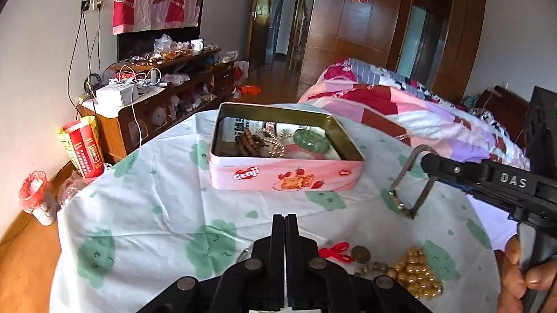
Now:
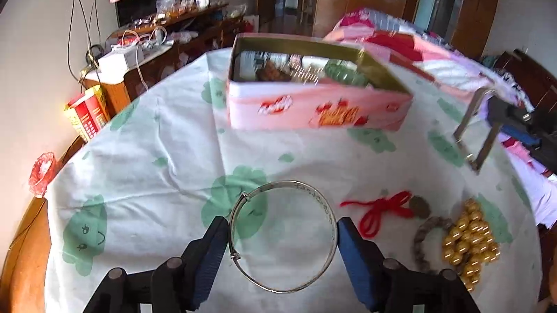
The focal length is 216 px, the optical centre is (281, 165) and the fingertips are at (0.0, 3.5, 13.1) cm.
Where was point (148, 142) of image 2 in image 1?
[147, 193]
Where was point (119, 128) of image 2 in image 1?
[122, 176]
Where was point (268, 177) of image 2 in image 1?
[237, 229]
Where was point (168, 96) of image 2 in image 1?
[163, 154]
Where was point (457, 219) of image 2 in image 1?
[394, 263]
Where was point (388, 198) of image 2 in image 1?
[330, 247]
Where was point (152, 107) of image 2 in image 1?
[150, 162]
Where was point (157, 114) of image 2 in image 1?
[153, 169]
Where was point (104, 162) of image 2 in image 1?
[110, 203]
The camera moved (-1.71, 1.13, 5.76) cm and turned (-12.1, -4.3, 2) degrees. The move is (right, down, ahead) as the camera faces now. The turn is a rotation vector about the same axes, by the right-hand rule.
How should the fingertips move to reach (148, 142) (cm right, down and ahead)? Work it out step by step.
Match in image 1: (147, 193)
Lens distortion: too large to triangulate
Depth ≈ 17.0 cm
Right of the camera ≈ -12.1 cm
Down from the camera ≈ -2.1 cm
Offset = (right, down, depth) - fingertips = (-12.1, -2.1, 17.0) - (0.0, 3.5, 13.1) = (-12.1, -5.6, 3.9) cm
Between the fingers? no
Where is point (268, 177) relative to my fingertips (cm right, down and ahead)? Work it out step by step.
Match in image 1: (237, 229)
Lens distortion: too large to triangulate
Depth ≈ 16.3 cm
Right of the camera = (x - centre x) · depth / focal length = (268 - 281) · 16.3 / 216 = -1.0 cm
Down from the camera = (y - centre y) · depth / focal length = (177 - 165) · 16.3 / 216 = 0.9 cm
Offset = (right, down, depth) - fingertips = (-1.0, 0.9, 16.3) - (0.0, 3.5, 13.1) = (-1.0, -2.6, 3.2) cm
Between the fingers? no
